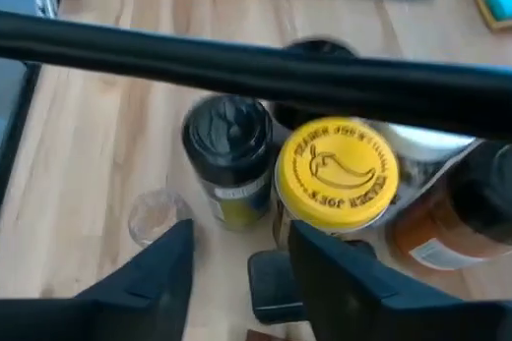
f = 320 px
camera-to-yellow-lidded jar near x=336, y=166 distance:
0.131 meters
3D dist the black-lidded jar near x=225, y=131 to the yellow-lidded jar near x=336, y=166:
0.052 meters
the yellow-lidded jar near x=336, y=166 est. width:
0.049 meters
